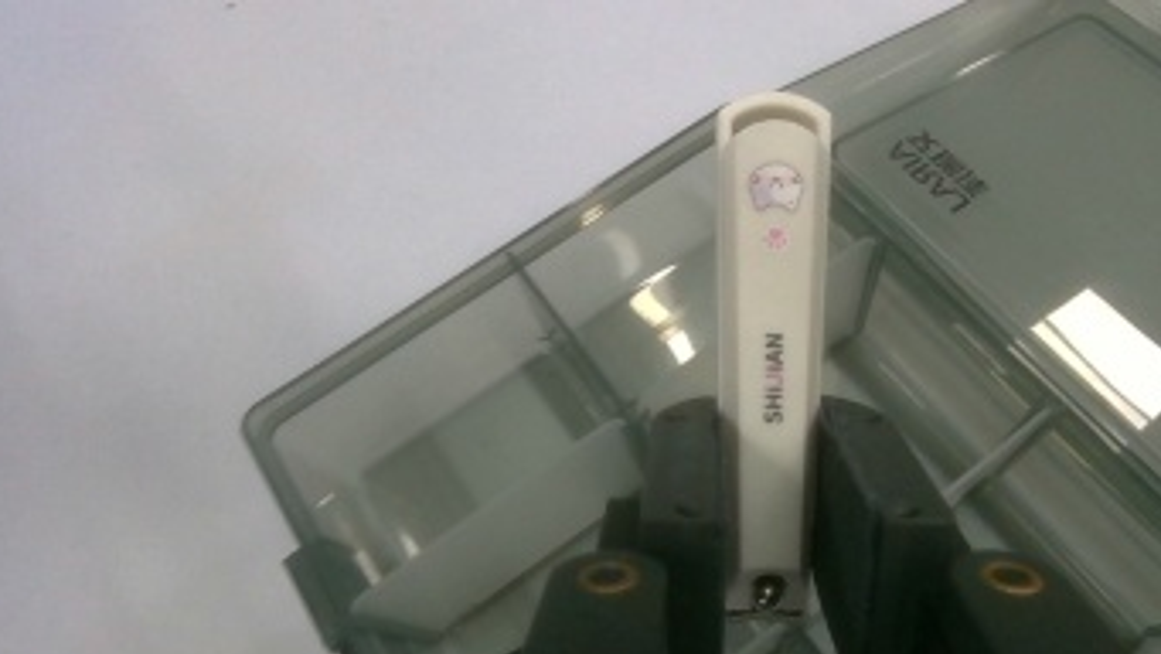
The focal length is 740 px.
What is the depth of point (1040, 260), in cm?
19.1
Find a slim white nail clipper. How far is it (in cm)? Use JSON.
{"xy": [774, 127], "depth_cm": 7.9}
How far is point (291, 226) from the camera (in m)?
0.218
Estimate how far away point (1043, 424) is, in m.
0.135
